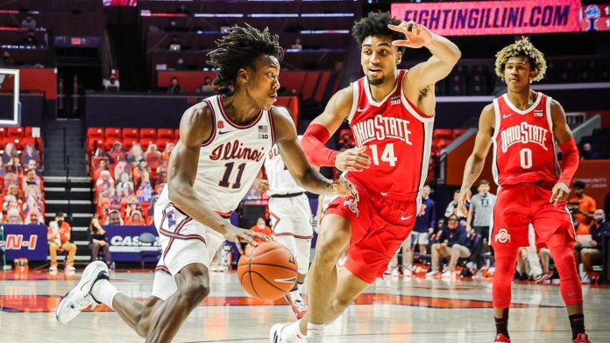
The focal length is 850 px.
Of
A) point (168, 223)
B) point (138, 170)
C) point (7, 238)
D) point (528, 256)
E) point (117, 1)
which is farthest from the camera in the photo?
point (117, 1)

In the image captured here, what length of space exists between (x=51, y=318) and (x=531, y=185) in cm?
424

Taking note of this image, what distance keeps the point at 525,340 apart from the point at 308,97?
67.1 ft

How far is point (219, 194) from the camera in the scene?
4.74 meters

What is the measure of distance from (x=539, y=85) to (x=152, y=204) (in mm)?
13295

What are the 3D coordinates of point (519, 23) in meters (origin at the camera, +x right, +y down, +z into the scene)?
(6.42, -4.45, 25.42)

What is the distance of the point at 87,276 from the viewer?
564 cm

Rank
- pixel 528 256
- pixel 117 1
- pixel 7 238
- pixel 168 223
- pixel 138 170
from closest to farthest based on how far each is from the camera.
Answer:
1. pixel 168 223
2. pixel 528 256
3. pixel 7 238
4. pixel 138 170
5. pixel 117 1

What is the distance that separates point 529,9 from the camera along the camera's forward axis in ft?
83.0

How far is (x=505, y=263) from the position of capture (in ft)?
20.1

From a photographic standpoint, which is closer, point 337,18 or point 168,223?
point 168,223

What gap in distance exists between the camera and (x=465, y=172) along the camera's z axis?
21.5 ft

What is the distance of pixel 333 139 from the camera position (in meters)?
23.2

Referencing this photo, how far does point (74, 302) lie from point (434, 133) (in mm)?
20166

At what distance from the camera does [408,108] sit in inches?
211

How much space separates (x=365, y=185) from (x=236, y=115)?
1077 mm

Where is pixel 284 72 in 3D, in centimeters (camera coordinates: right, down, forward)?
(-63, -302, 2575)

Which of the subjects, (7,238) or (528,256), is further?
(7,238)

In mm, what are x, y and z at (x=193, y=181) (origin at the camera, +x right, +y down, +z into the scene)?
(-597, 54, 4535)

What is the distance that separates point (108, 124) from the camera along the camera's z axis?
77.0 ft

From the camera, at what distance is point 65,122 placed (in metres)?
24.3

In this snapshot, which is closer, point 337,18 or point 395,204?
point 395,204

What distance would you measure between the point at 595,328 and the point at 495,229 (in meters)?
1.69
